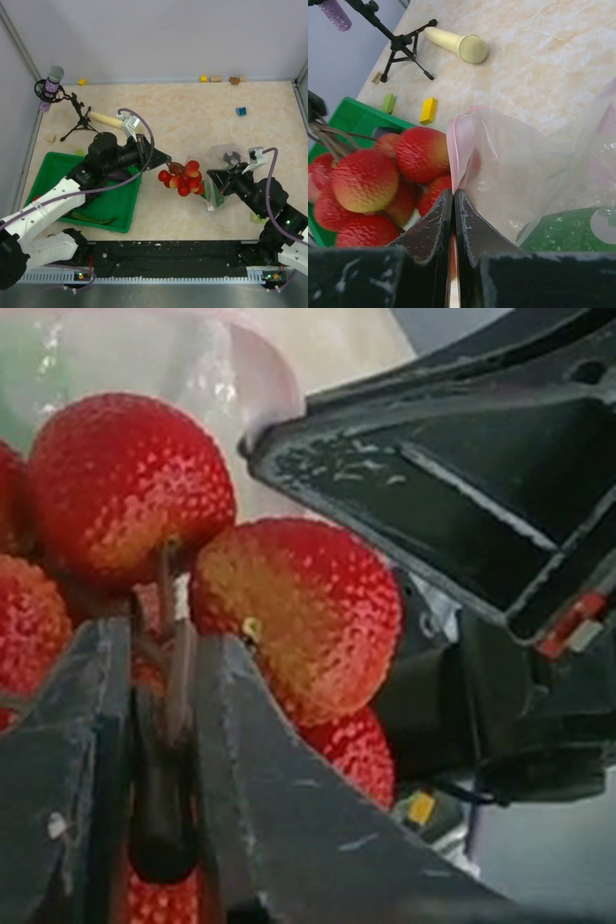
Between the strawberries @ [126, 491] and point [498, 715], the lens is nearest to the strawberries @ [126, 491].
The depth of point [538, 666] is 50.8 cm.
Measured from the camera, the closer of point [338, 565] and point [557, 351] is point [338, 565].
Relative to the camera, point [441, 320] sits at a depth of 80.8 cm.
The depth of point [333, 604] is 19.9 cm.
